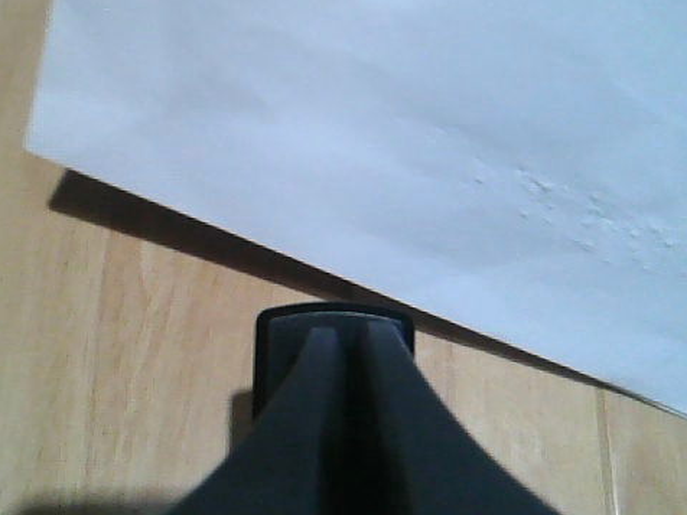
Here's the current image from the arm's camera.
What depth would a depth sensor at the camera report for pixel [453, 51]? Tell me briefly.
19.3 centimetres.

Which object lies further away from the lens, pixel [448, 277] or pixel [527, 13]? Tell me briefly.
It's pixel [448, 277].

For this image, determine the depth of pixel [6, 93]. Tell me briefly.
I'd estimate 24.3 centimetres.

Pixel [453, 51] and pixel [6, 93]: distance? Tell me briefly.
The distance is about 15.4 centimetres.

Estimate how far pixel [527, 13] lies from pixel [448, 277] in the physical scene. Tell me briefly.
They're about 8.4 centimetres apart.

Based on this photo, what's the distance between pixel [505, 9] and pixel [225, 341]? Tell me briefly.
Around 12.2 centimetres, point to point.

